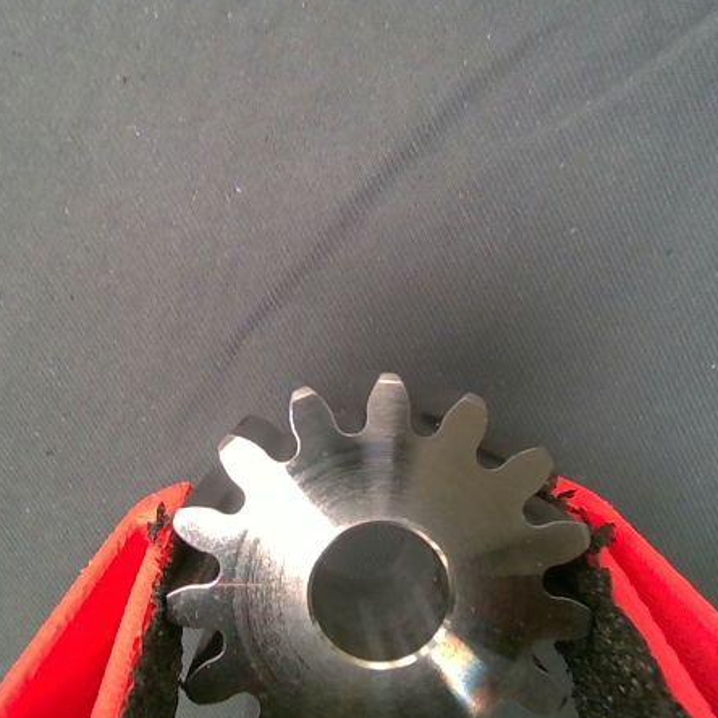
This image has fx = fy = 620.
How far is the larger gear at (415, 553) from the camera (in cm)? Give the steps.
Physical span ≈ 4.3 cm
Edges: (207, 553), (579, 553)
Span in the image = 579 - 207 = 372 px
Depth = focal length × physical span / span in the image = 620 × 4.3 / 372 = 7.2 cm
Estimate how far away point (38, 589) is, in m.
0.15
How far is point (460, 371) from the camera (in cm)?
14.1
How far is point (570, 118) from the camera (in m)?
0.13
